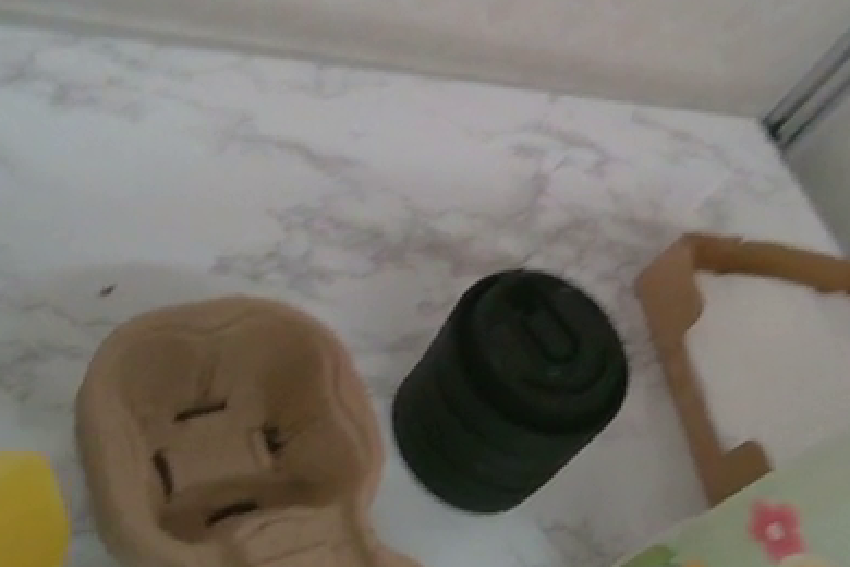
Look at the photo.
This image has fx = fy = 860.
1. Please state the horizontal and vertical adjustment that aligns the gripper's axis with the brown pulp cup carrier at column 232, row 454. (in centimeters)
Shift 10.9 centimeters left and 18.0 centimeters down.
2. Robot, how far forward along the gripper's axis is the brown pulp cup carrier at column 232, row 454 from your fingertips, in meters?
0.194 meters forward.
